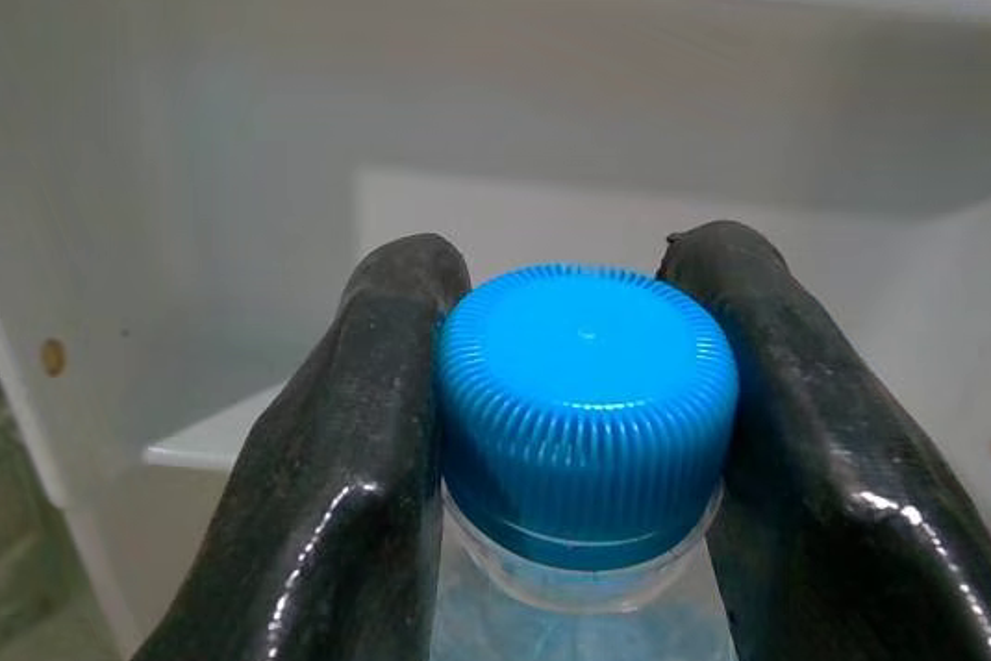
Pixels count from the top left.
- Hey, how wide's the blue cap?
- 2.7 centimeters
- Looking at this photo, what's the depth of the blue cap?
- 6.7 centimeters
